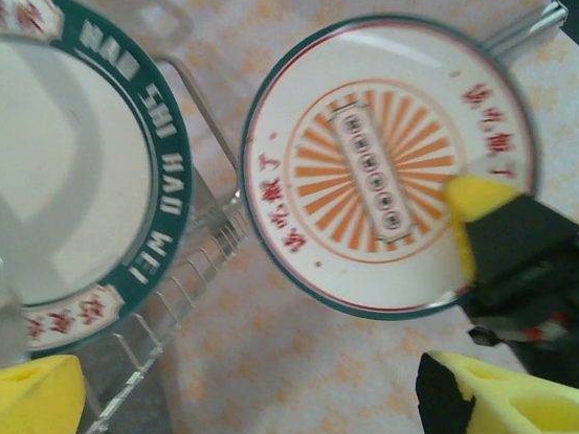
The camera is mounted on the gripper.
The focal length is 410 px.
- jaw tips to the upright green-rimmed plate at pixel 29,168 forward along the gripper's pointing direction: 13 centimeters
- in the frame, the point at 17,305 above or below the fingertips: Above
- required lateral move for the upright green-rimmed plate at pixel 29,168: Left
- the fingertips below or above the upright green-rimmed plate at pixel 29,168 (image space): Below
